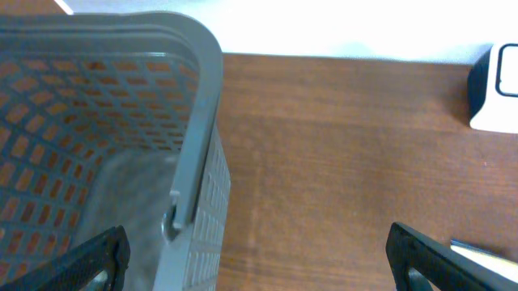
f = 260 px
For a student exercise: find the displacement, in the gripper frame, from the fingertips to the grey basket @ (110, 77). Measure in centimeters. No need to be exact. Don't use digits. left by eighteen centimetres / up by one centimetre / forward by twenty-five centimetres
